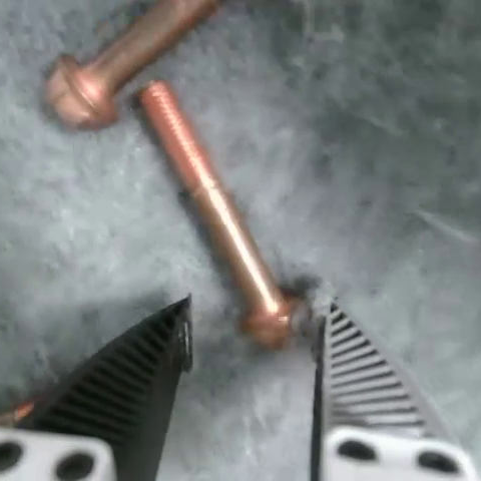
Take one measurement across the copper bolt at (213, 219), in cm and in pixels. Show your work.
Real size ≈ 7.7 cm
Edges: (140, 97), (285, 340)
Size in the image = √((285 − 140)² + (340 − 97)²) = 283 px
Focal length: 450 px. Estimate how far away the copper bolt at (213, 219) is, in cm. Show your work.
Distance = focal length × real size ÷ size in the image = 450 × 7.7 ÷ 283 = 12.2 cm
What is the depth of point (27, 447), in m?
0.07
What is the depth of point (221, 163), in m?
0.12
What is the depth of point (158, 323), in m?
0.12
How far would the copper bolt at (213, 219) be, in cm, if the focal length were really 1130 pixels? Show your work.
Distance = focal length × real size ÷ size in the image = 1130 × 7.7 ÷ 283 = 30.7 cm
